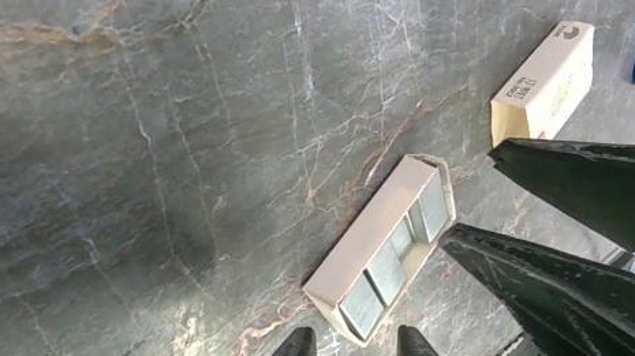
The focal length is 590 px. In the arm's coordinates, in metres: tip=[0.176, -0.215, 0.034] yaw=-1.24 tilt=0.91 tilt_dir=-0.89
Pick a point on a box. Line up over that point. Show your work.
Box: pixel (542, 92)
Going straight down, the gripper lands at: (274, 293)
Offset right in the picture ≈ 0.122 m
Offset up in the picture ≈ 0.028 m
Picture right, in the arm's axes = (cos(yaw), sin(yaw)) = (cos(-1.24), sin(-1.24)) = (0.325, -0.946)
Picture up, in the arm's axes = (-sin(yaw), cos(yaw)) = (0.946, 0.325)
Move = offset right × picture right + offset up × picture up = 0.122 × (0.325, -0.946) + 0.028 × (0.946, 0.325) = (0.066, -0.106) m
Goal = tip + move = (0.176, -0.215) + (0.066, -0.106) = (0.242, -0.321) m
Distance to move = √(0.066² + (-0.106)²) = 0.125 m
Lined up already (within 0.02 m)? 0.125 ≥ 0.02, so no
